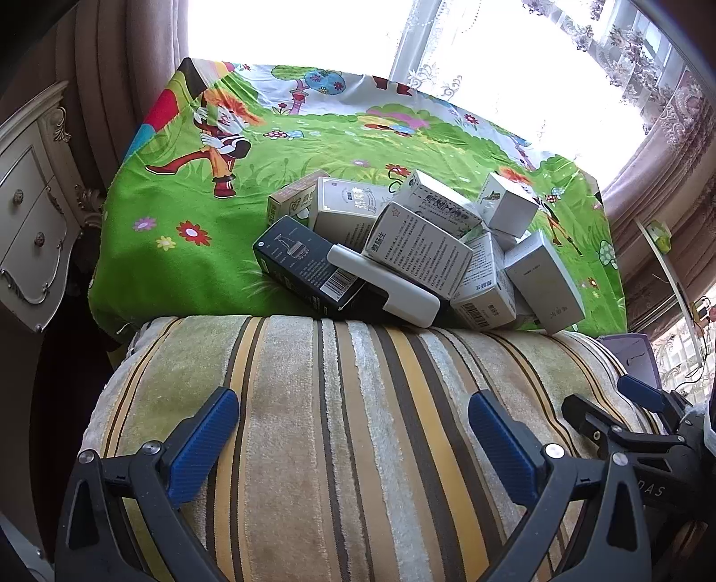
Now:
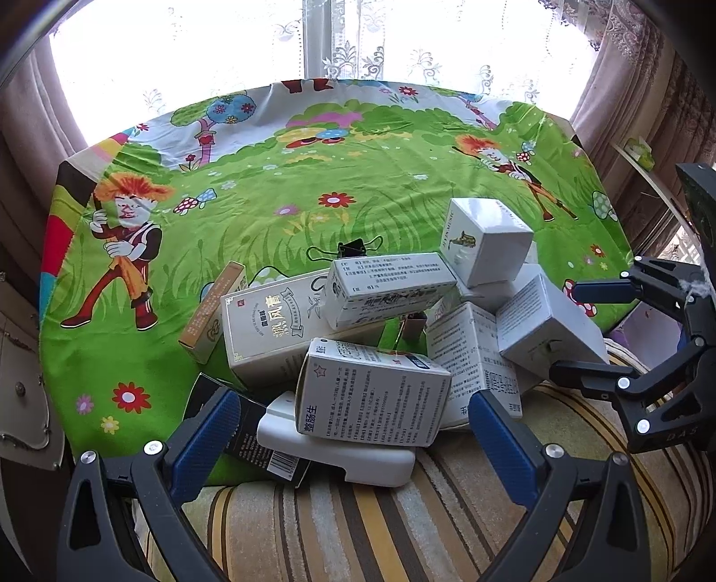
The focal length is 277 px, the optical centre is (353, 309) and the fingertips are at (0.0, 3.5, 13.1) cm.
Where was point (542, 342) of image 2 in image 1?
[535, 267]
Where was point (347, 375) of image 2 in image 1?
[411, 221]
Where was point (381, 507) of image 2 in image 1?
[407, 338]
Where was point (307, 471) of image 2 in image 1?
[355, 296]
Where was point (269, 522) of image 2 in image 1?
[308, 328]
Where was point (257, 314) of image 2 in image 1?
[345, 192]
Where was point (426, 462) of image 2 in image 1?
[439, 329]
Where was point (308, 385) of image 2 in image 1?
[386, 218]
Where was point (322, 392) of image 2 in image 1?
[392, 226]
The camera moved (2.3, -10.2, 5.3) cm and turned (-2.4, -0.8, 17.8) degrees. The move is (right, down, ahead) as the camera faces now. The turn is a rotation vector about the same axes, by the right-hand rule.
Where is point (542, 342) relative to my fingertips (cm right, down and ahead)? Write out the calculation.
Same point in image 1: (535, 267)
Lens distortion: too large to triangulate
Estimated depth: about 12.5 cm
Right of the camera: about 10.4 cm
Down from the camera: about 1.8 cm
Offset = (right, down, depth) - fingertips = (10.4, 1.8, 12.5) - (0.0, 3.5, 13.1) = (10.4, -1.7, -0.6) cm
Between the fingers? no
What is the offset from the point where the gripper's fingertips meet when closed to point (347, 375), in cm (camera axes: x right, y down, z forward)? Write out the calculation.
Same point in image 1: (411, 221)
Lens distortion: small
With the camera's turn undone = (411, 221) rotated by (2.4, 0.8, -17.8) degrees = (384, 194)
Disparity in y = 194 - 375 = -181 px
Pixels from centre = 194 - 309 = -115 px
Depth = (focal length * move down - pixels from centre * move ahead) / disparity = (277 * (-10.2) - (-115) * 5.3) / (-181) = (-2825.4 - (-609.5)) / (-181) = -2215.9 / (-181) = 12.2 cm
Right of the camera = (x - centre x) * depth / focal length = (347 - 353) * 12.2 / 277 = -0.3 cm
Down from the camera = (y - centre y) * depth / focal length = (375 - 309) * 12.2 / 277 = 2.9 cm
Offset = (right, down, depth) - fingertips = (-0.3, 2.9, 12.2) - (0.0, 3.5, 13.1) = (-0.3, -0.6, -0.9) cm
Between the fingers? yes
